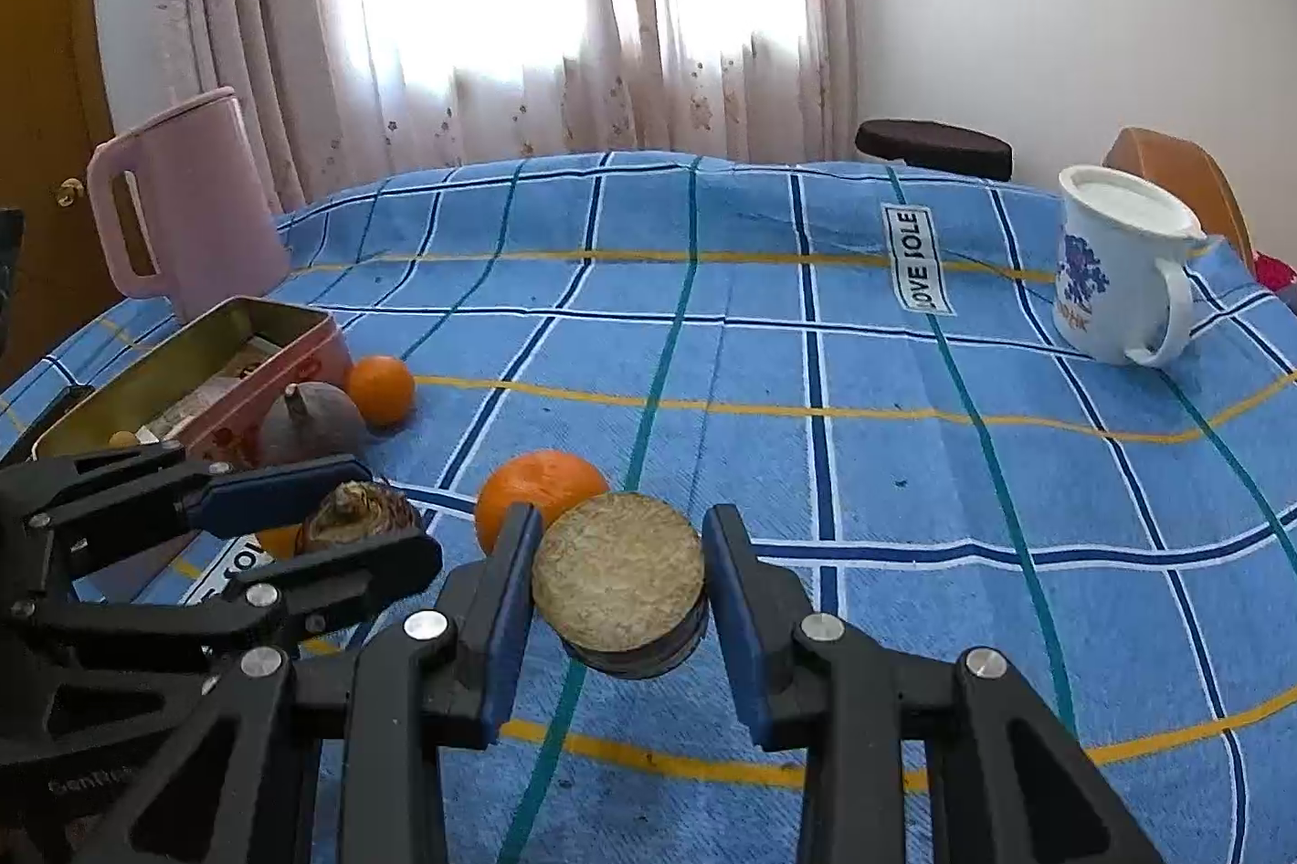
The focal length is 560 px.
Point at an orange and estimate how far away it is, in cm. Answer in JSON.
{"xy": [553, 480], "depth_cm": 17.8}
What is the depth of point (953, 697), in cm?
6.1
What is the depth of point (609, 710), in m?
0.141
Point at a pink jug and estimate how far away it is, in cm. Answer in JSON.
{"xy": [208, 229], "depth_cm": 41.6}
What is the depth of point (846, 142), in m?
2.133
